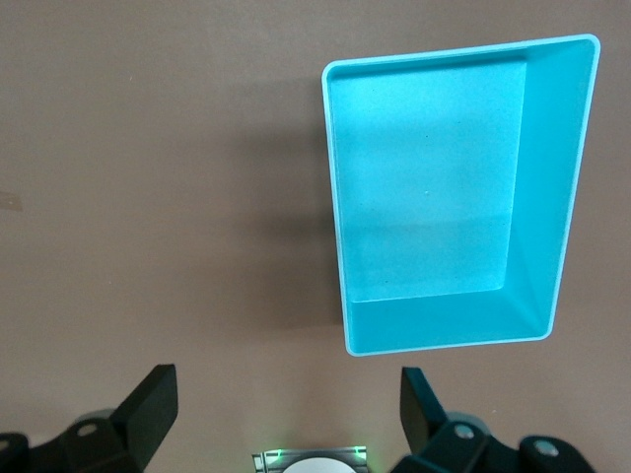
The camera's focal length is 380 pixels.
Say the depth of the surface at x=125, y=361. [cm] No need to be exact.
around 57 cm
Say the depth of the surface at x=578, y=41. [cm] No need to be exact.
around 33 cm
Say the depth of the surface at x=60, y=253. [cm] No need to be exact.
around 50 cm
